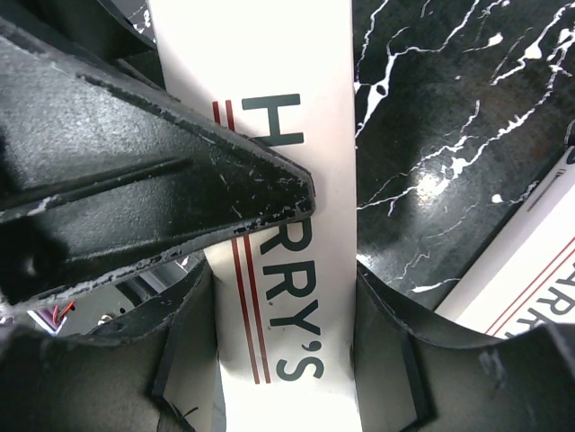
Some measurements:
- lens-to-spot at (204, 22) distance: 9 cm.
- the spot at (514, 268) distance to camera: 19 cm.
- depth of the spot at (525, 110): 20 cm.
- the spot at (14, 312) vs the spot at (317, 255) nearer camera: The spot at (14, 312).
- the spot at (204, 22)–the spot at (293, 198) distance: 5 cm.
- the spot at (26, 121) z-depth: 7 cm.
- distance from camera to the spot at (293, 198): 9 cm.
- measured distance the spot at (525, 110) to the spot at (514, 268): 9 cm.
